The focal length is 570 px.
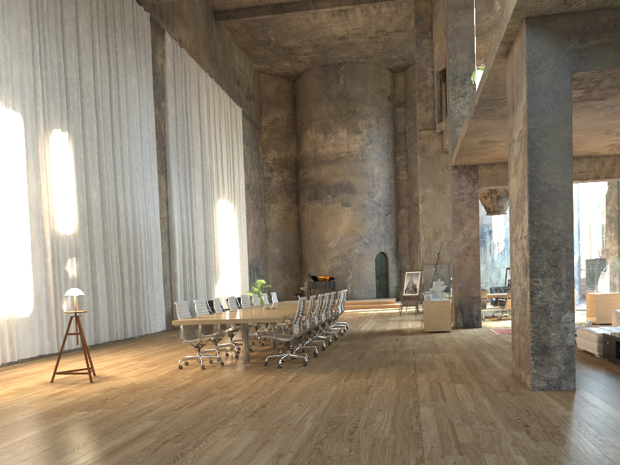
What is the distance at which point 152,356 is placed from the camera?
10.2 m

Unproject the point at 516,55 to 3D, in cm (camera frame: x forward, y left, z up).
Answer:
(661, -229, 194)

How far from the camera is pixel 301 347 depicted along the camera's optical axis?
936 cm

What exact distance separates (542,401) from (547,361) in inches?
25.6

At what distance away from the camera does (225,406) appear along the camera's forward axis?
5629 millimetres

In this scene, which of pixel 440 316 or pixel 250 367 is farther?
pixel 440 316

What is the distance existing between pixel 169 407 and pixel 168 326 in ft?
35.9

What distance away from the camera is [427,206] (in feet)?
67.6

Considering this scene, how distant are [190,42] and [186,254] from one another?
7.26 meters

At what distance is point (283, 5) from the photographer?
22350 mm

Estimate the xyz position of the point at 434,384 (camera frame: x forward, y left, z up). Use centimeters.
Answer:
(637, -144, -175)

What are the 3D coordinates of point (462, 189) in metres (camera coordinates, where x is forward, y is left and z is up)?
(13.65, -3.59, 0.99)

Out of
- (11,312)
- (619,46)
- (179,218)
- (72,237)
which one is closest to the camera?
(619,46)

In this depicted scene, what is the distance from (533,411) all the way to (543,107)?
311 centimetres

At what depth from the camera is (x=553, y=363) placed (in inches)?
228

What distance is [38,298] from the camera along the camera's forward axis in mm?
10457

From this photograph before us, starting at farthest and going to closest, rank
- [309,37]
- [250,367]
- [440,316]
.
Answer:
1. [309,37]
2. [440,316]
3. [250,367]

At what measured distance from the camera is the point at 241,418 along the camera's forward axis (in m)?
5.09

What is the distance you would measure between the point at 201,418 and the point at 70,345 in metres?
7.19

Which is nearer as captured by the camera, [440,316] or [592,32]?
[592,32]

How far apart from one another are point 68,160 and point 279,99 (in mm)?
18746

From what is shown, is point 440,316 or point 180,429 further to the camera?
point 440,316

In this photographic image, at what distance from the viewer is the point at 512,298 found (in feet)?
22.6
